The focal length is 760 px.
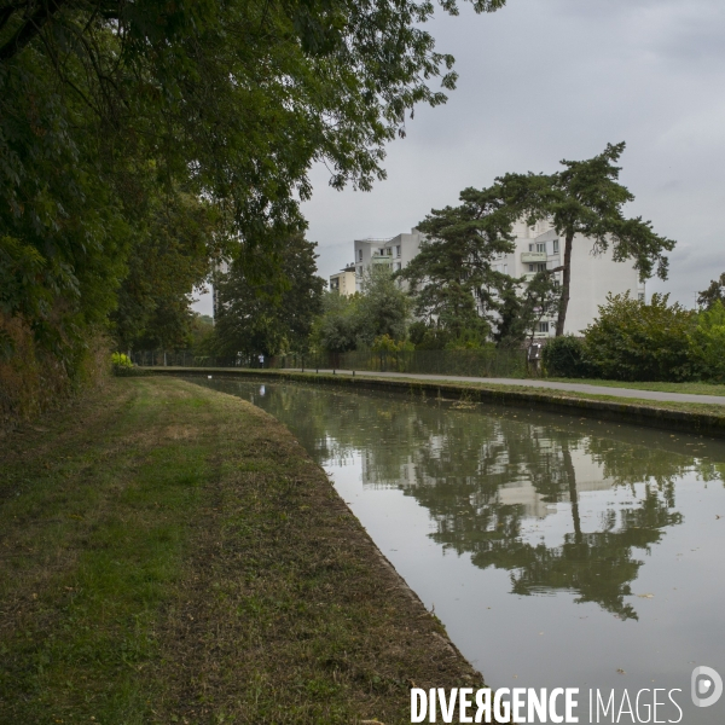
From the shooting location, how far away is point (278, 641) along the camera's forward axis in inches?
162

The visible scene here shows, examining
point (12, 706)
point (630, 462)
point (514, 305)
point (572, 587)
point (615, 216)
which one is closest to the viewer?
point (12, 706)

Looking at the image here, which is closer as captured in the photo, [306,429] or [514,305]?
[306,429]

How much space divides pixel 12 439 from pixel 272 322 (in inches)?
2138

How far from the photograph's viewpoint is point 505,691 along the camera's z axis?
4.04 meters

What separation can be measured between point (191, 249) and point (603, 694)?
8.99m

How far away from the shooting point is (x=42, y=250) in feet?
24.2

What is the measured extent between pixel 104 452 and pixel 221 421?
5058 mm

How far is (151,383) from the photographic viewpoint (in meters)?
36.8

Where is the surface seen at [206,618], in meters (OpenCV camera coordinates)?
(-0.92, 1.50, 4.45)

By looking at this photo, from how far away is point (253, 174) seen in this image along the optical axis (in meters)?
8.42

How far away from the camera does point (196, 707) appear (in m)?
3.44

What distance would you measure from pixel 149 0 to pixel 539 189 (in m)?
33.9

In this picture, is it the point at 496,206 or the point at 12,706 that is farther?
the point at 496,206

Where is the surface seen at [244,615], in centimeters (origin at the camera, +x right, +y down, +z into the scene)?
(-69, 149, 447)

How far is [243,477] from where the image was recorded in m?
8.93

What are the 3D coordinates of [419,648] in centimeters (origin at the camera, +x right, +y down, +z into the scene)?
(30, 150, 397)

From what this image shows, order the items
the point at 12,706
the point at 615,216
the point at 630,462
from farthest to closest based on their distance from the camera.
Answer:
the point at 615,216
the point at 630,462
the point at 12,706

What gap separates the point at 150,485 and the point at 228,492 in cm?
114

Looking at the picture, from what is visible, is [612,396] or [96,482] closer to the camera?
[96,482]

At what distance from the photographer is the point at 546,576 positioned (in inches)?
229

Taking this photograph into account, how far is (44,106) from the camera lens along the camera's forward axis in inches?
242

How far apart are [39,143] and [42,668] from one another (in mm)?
4022
